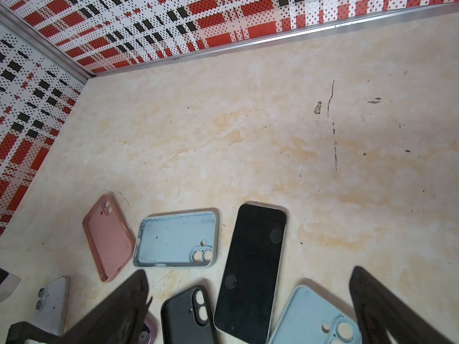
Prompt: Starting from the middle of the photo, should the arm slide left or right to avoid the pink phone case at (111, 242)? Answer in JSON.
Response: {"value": "right"}

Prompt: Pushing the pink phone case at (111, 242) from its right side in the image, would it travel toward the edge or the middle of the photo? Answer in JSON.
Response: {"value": "the edge"}

